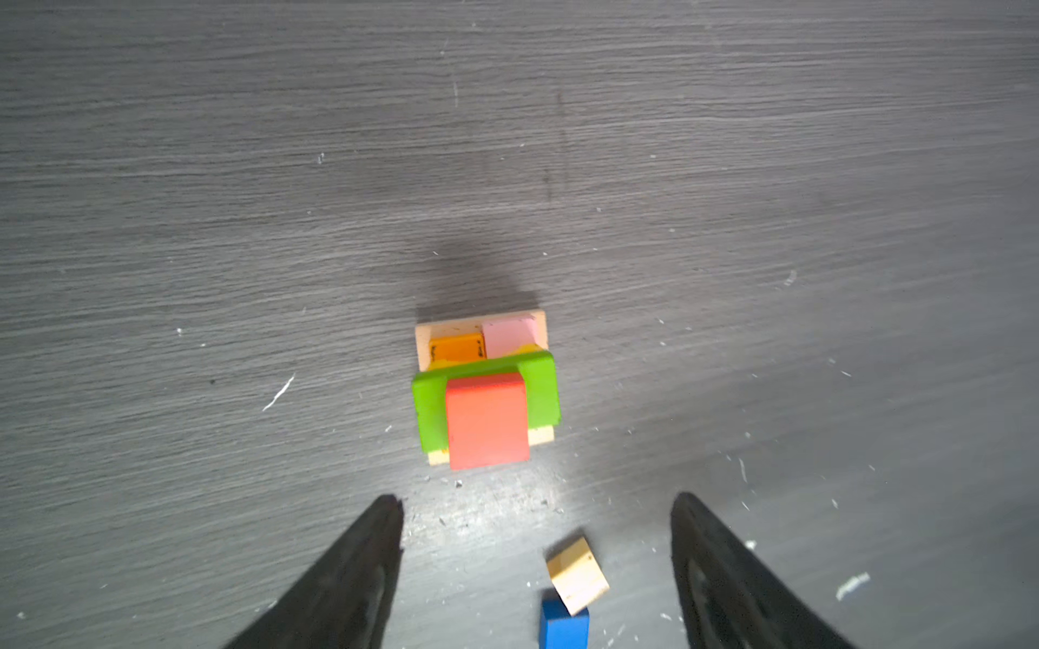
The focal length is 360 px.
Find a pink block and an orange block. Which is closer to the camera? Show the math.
Pink block: at (506, 334), depth ~ 19.7 cm
Orange block: at (485, 399), depth ~ 13.8 cm
Compare the depths: 13.8 < 19.7
Answer: orange block
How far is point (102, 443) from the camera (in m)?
0.187
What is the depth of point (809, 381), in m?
0.278
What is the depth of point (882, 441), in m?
0.296
